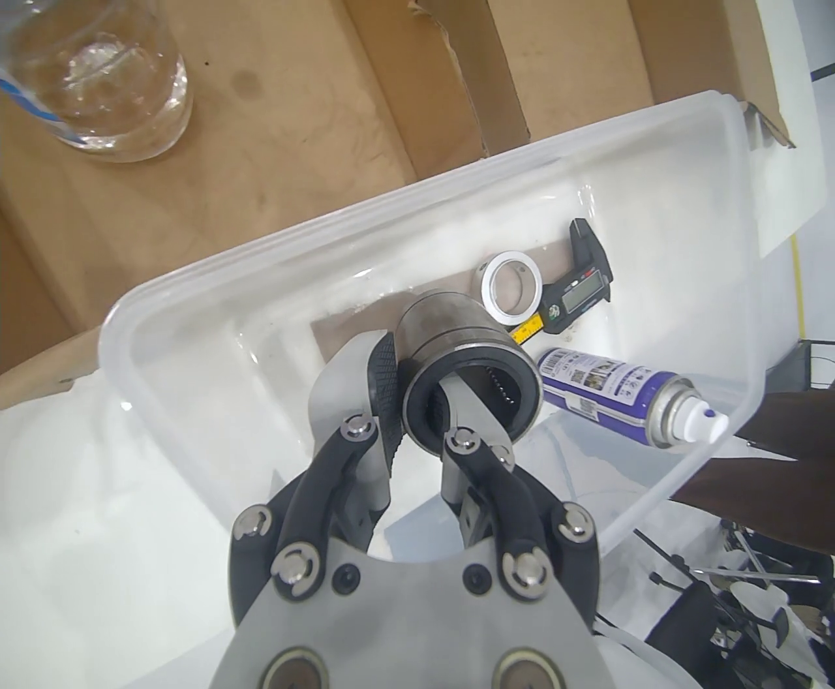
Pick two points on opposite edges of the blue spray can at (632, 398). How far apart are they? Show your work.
True span: about 4.1 cm
Edges: (624, 436), (639, 366)
Span in the image = sqrt((639 - 624)^2 + (436 - 366)^2) = 72 px
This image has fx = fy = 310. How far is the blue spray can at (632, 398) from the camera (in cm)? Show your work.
Distance = focal length * true span / span in the image = 310 * 4.1 / 72 = 17.7 cm
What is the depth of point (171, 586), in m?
0.180
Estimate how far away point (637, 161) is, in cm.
25.1
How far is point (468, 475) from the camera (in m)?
0.083
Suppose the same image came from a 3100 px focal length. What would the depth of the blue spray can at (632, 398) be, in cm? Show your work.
Distance = focal length * true span / span in the image = 3100 * 4.1 / 72 = 176.5 cm
